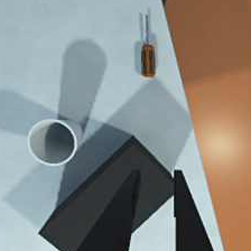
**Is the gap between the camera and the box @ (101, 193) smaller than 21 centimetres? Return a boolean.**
False

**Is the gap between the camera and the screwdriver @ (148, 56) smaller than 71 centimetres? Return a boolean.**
True

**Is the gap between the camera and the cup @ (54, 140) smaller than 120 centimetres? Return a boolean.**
True

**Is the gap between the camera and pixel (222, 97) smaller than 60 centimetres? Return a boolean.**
False

